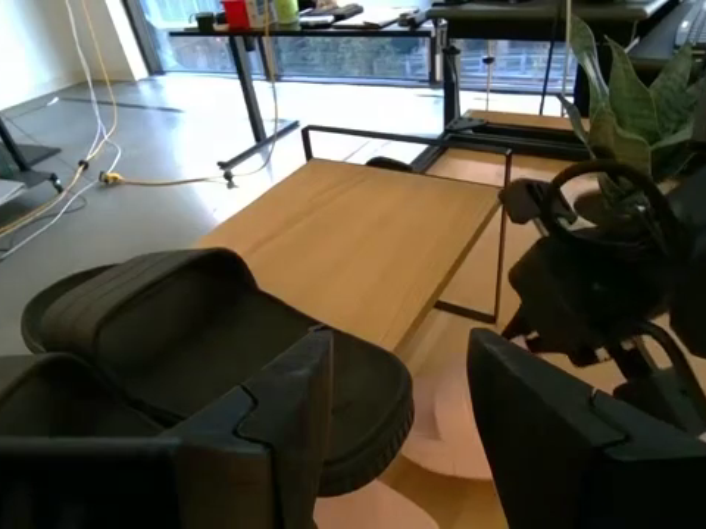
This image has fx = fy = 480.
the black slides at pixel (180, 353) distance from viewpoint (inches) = 9
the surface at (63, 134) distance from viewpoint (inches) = 147
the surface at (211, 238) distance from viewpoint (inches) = 15
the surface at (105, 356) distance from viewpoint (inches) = 8
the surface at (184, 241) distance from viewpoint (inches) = 91
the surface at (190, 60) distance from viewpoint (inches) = 180
